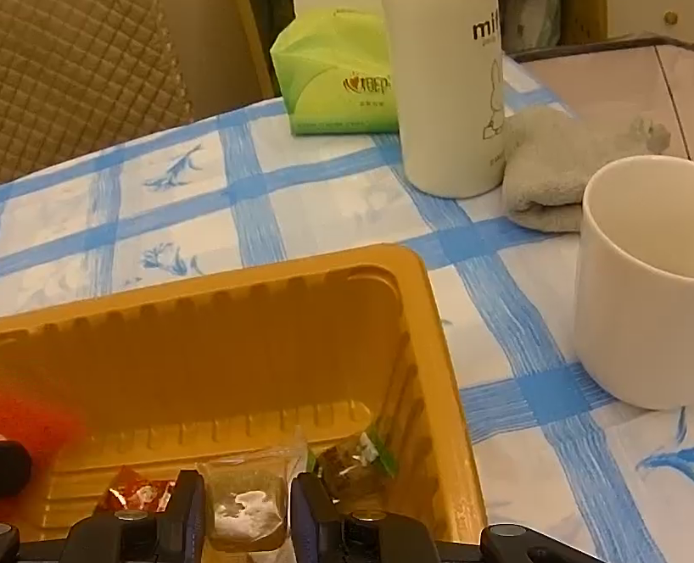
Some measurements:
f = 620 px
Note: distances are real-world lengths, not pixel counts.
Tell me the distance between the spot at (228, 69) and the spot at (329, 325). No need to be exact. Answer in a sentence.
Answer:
The spot at (228, 69) and the spot at (329, 325) are 46 inches apart.
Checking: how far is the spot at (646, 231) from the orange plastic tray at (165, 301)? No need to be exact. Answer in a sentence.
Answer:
The distance from the spot at (646, 231) to the orange plastic tray at (165, 301) is 9 inches.
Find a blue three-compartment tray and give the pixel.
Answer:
I can't see the blue three-compartment tray here.
